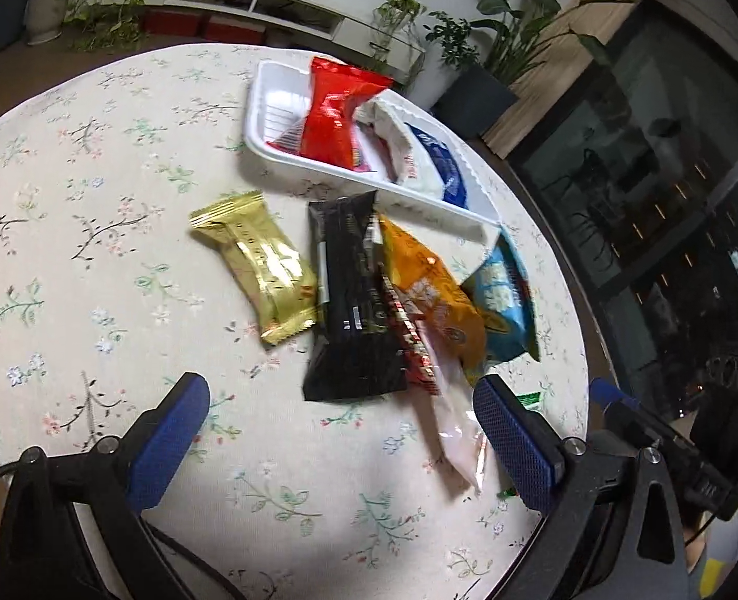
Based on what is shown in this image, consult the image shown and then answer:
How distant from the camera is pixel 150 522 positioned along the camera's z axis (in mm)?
88

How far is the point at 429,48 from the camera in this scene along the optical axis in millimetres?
1572

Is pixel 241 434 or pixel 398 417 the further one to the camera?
pixel 398 417

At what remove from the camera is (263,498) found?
0.122 m

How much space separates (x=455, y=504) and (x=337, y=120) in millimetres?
286

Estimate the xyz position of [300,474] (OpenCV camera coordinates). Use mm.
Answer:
(-31, 85, 137)

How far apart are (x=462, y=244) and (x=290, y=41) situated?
6.261ft

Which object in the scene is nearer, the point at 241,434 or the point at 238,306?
the point at 241,434

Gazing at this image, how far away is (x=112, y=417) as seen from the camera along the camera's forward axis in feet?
0.332

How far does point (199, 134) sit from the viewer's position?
0.209m

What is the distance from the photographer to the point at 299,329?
0.168 metres

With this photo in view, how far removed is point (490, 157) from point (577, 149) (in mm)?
926

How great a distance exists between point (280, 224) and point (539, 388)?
10.66 inches

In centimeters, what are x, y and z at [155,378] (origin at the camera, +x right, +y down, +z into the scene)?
(-9.7, 3.8, 12.2)

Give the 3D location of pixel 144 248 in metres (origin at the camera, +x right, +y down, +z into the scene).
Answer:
(-0.124, -0.028, 0.146)

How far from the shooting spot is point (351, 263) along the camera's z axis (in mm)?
178

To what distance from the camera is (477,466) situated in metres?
0.174

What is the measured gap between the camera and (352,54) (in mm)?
1547

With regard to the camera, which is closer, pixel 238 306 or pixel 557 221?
pixel 238 306

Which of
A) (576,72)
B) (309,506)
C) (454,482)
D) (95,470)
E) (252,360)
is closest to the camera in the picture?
(95,470)

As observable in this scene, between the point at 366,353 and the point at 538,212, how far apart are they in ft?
8.782

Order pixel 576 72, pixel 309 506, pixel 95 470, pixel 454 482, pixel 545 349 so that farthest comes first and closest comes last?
pixel 576 72 > pixel 545 349 > pixel 454 482 > pixel 309 506 > pixel 95 470

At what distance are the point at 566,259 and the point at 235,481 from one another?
267.7cm
